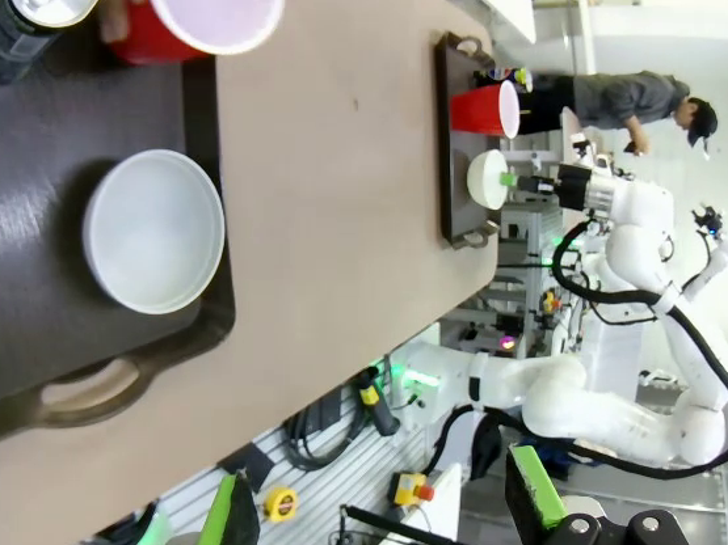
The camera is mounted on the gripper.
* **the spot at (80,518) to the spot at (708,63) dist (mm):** 5253
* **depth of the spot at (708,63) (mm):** 3420
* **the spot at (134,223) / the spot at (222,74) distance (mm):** 186
